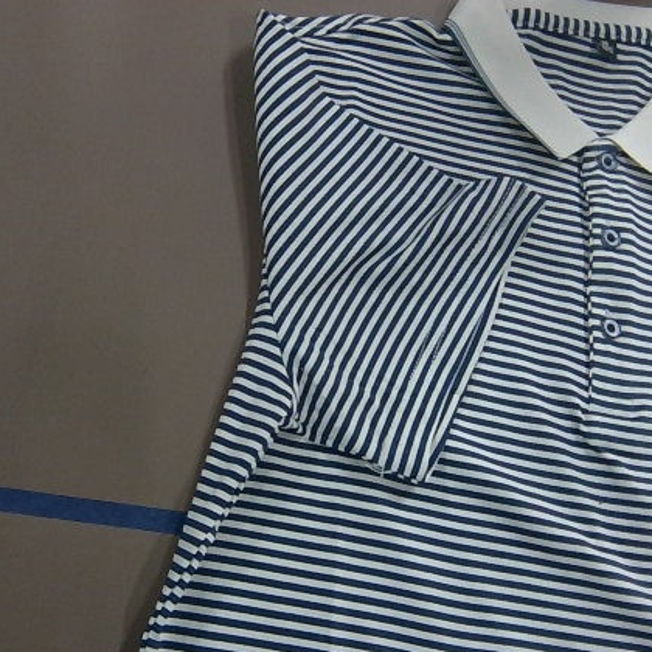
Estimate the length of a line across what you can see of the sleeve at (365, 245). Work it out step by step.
Real size ≈ 13.4 cm
Edge pixels: (264, 248), (520, 241)
Apparent size = √((520 − 264)² + (248 − 241)²) = 256 px
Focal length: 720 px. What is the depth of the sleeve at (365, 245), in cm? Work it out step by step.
Depth = focal length × real size ÷ apparent size = 720 × 13.4 ÷ 256 = 37.7 cm
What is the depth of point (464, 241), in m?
0.369
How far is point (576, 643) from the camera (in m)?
0.321
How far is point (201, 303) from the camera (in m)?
0.345
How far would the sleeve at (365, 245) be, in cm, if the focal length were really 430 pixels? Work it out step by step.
Depth = focal length × real size ÷ apparent size = 430 × 13.4 ÷ 256 = 22.5 cm
